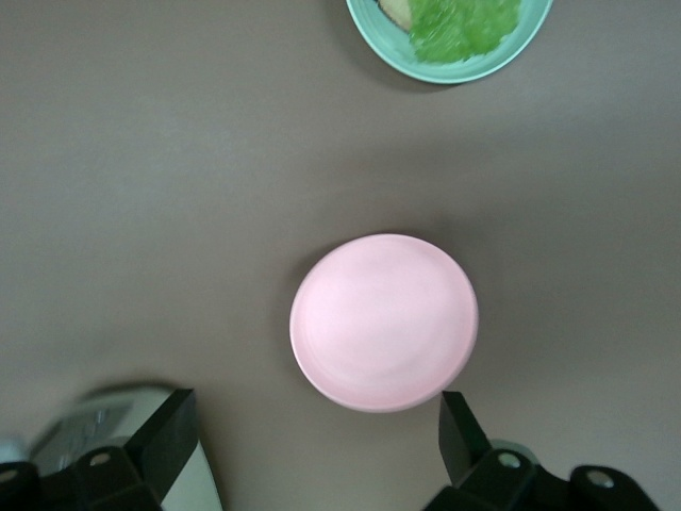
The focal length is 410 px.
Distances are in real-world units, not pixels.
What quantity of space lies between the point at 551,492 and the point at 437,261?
344mm

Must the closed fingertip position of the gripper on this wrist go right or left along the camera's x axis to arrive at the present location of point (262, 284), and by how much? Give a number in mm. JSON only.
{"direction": "left", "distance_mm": 76}

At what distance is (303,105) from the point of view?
40.1cm

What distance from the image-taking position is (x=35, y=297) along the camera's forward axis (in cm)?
42.1

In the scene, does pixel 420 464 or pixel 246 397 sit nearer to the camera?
pixel 246 397

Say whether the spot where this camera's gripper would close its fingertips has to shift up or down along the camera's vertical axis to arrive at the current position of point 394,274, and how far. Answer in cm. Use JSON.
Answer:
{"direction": "up", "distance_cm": 4.7}

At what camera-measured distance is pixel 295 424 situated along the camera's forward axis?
0.48 meters

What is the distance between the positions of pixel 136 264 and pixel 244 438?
23.2 cm

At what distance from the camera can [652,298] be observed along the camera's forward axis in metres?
0.48

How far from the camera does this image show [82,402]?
17.34 inches

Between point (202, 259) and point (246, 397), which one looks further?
point (246, 397)

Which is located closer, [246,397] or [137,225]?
[137,225]

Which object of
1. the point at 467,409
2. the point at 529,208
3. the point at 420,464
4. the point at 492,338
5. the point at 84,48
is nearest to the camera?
the point at 467,409

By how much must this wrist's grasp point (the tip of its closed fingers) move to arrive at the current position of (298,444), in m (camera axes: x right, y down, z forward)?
(-0.043, 0.156, 0.322)

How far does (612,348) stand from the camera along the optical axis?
0.49 m

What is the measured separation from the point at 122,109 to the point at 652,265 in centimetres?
59.0

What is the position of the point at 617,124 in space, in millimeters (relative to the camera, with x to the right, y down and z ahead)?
(288, -143, 429)

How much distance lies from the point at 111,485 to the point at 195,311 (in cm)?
36.3

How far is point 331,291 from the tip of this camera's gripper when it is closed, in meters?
0.28

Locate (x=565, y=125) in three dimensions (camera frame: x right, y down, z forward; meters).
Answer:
(0.230, -0.140, 0.425)

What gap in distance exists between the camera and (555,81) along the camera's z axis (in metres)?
0.41

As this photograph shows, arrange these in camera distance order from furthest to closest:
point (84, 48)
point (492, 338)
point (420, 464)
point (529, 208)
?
point (420, 464)
point (492, 338)
point (529, 208)
point (84, 48)

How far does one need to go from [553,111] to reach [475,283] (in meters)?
0.20

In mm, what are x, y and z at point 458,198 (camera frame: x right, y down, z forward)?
(120, -65, 435)

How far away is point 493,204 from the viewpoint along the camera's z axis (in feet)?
1.44

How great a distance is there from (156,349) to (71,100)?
260 millimetres

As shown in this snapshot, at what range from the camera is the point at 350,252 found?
0.43 m
